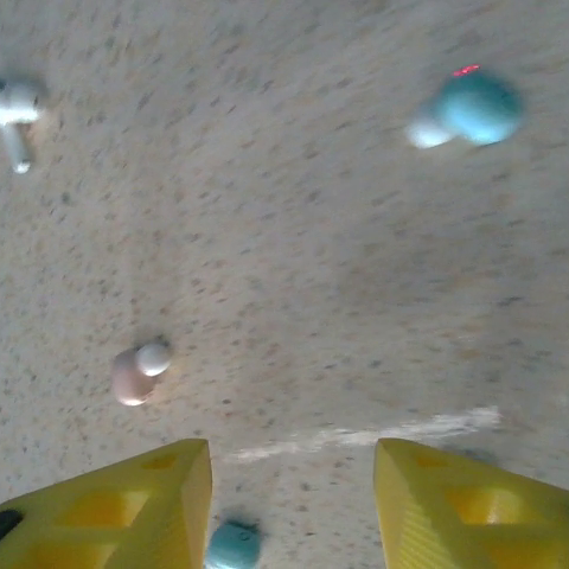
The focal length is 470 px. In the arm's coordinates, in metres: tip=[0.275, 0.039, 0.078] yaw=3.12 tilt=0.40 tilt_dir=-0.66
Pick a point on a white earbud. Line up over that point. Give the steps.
White earbud: at (13, 103)
Where the gripper would land: (355, 349)
Error right in the image ≈ -0.121 m
Error up in the image ≈ 0.083 m
Image right, in the arm's axes = (cos(yaw), sin(yaw)) = (cos(3.12), sin(3.12)) = (-1.000, 0.022)
Image up, in the arm's axes = (-sin(yaw), cos(yaw)) = (-0.022, -1.000)
Move = error right · image right + error up · image up = -0.121 · (-1.000, 0.022) + 0.083 · (-0.022, -1.000) = (0.119, -0.086) m
New position = tip + move = (0.275, 0.039) + (0.119, -0.086) = (0.394, -0.047) m
Distance to move = √(0.119² + (-0.086)²) = 0.147 m
Lined up before the move (within 0.02 m)? 0.147 ≥ 0.02, so no
